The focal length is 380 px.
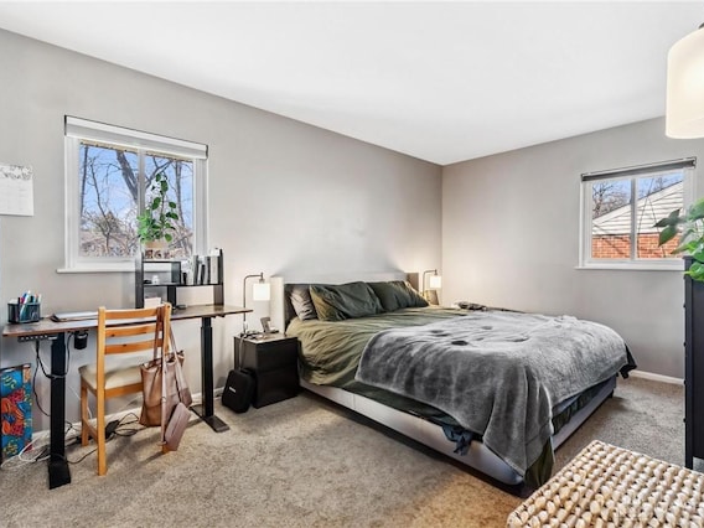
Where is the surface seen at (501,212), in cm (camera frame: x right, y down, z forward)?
(195, -67, 494)

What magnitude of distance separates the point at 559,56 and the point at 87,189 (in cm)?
351

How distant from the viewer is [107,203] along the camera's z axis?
2.89 meters

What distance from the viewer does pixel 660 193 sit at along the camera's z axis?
3.81 metres

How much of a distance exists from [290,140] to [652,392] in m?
4.10

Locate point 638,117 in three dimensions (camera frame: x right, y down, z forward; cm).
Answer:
(282, -144, 371)

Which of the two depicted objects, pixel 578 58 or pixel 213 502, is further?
pixel 578 58

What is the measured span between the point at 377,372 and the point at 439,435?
541 millimetres

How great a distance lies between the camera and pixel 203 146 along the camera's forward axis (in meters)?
3.24

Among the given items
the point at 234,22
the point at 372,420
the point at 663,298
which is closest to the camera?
the point at 234,22

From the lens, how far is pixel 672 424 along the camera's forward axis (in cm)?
268

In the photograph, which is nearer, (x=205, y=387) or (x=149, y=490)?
(x=149, y=490)

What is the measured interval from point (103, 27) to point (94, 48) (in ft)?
1.03

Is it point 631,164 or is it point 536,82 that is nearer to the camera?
point 536,82

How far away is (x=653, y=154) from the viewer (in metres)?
3.73

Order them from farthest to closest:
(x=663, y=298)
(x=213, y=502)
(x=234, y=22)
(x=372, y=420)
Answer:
(x=663, y=298)
(x=372, y=420)
(x=234, y=22)
(x=213, y=502)

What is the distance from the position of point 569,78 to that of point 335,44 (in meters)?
1.88

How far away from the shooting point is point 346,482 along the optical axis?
200 cm

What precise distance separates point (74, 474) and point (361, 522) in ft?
5.28

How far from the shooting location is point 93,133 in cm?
270

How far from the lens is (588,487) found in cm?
108

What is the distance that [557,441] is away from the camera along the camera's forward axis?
2.22m

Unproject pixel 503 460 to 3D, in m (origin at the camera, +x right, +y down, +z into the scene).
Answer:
(0.73, 0.95, 1.83)
